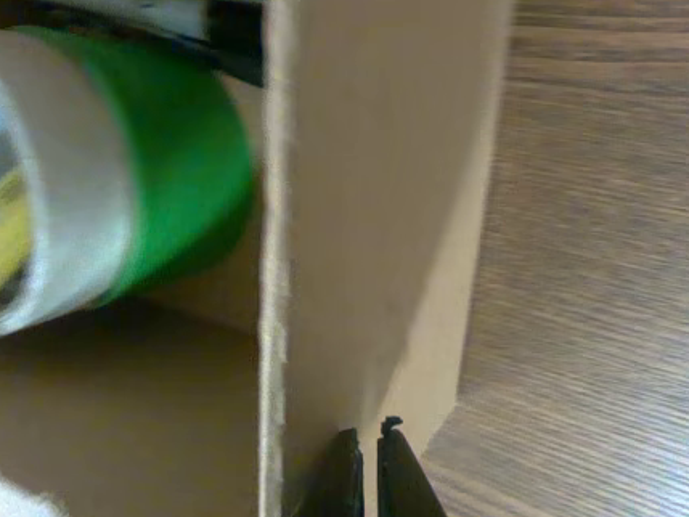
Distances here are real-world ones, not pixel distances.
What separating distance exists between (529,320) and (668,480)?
0.061 metres

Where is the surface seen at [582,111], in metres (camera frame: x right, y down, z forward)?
(0.064, -0.040, 0.137)

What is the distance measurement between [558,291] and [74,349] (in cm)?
18.0

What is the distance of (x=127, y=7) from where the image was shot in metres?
0.189

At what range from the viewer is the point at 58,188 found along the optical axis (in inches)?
5.52

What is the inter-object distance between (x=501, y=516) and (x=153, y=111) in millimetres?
176

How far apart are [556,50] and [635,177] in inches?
1.57

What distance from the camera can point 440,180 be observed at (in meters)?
0.127

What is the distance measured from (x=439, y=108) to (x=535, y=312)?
0.073 m

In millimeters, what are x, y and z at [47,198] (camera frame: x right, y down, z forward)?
(-76, -16, 138)

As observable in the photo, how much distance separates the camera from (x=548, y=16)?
0.447ft

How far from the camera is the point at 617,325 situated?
14.5 cm

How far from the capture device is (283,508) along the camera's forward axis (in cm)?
8.8

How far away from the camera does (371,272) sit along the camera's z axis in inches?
4.05

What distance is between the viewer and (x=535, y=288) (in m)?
0.154

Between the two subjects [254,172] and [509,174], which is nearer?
[509,174]

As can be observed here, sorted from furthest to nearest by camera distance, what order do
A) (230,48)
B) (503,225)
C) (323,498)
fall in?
(230,48)
(503,225)
(323,498)

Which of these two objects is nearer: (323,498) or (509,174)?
(323,498)

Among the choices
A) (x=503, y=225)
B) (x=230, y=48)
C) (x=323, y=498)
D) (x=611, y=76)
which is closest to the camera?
(x=323, y=498)

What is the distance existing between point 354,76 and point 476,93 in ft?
0.194

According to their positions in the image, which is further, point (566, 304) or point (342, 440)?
point (566, 304)

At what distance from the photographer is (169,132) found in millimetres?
164

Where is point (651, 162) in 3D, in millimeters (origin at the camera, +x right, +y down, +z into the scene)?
(80, -25, 131)
